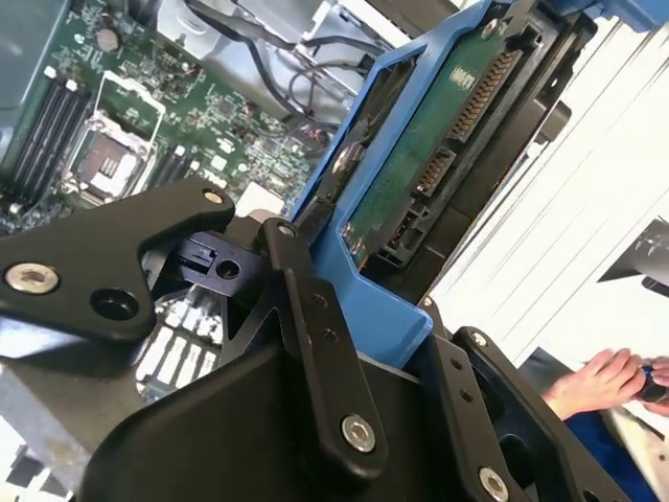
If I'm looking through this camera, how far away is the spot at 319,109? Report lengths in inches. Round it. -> Around 18 inches
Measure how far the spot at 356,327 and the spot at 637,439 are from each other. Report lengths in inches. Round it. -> Around 48 inches
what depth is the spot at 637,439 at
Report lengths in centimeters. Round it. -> Around 99 centimeters
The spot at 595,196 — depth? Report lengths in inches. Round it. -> Around 22 inches
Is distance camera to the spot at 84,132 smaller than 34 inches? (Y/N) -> Y
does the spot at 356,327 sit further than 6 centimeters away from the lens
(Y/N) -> Y
